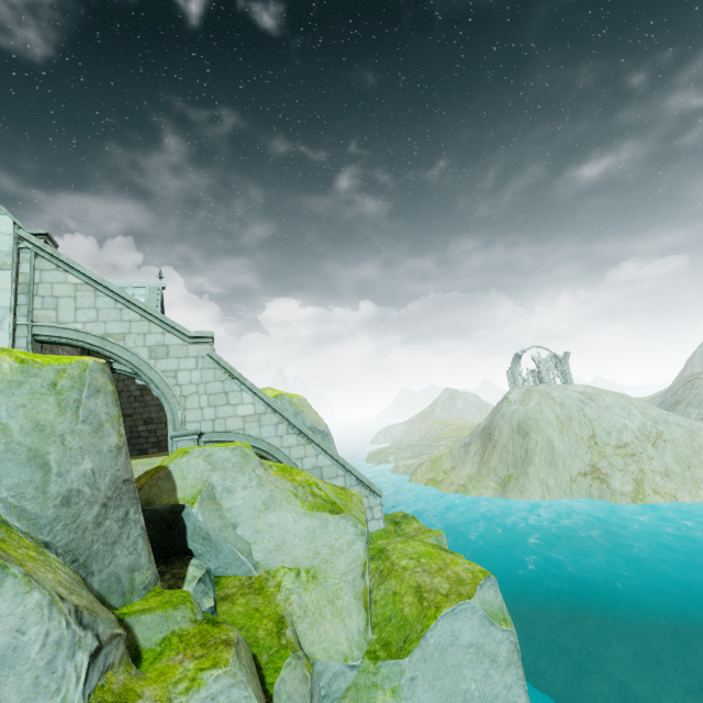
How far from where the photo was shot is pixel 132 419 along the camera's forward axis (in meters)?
17.7

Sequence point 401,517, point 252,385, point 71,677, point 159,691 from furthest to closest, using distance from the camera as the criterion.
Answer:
point 401,517 > point 252,385 > point 159,691 > point 71,677

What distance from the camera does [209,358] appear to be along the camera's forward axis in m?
10.7

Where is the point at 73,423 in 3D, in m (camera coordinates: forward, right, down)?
(4.56, -3.61, 0.93)

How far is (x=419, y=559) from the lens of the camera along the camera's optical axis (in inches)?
328

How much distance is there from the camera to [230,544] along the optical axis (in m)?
7.32

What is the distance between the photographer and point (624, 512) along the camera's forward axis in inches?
934

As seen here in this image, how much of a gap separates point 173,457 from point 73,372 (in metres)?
4.01

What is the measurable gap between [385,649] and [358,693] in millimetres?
770

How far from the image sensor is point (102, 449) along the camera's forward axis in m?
4.79

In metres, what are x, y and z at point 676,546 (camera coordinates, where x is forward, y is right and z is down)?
(20.73, 19.15, 11.50)

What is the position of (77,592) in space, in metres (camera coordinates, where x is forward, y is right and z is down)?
(3.52, -2.74, 2.41)

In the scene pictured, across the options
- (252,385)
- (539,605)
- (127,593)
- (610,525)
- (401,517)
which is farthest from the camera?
(610,525)

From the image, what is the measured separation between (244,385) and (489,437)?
1135 inches

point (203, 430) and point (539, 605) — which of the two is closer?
point (203, 430)

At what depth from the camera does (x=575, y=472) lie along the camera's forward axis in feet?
88.5

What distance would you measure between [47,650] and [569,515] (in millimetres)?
31279

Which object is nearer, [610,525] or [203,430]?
[203,430]

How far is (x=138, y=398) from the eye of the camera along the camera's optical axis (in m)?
18.0

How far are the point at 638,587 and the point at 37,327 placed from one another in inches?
1165

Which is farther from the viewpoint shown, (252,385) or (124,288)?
(124,288)

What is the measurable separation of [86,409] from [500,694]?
8717 mm

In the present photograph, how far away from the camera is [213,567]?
729 centimetres
